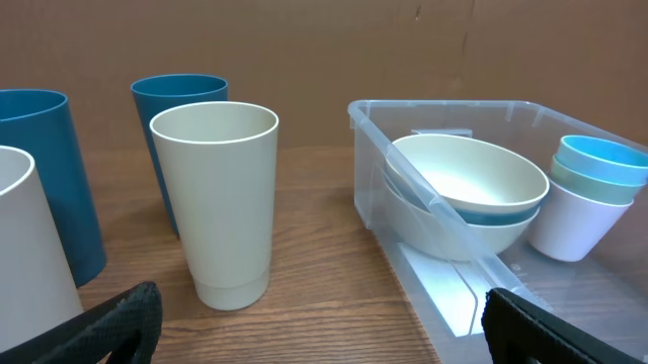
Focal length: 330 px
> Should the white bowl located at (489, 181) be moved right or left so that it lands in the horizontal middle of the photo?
Left
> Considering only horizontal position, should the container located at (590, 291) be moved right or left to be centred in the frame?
Left
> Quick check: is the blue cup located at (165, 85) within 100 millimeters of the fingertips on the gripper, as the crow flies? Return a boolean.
False
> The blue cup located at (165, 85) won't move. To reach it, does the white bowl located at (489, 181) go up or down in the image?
Up
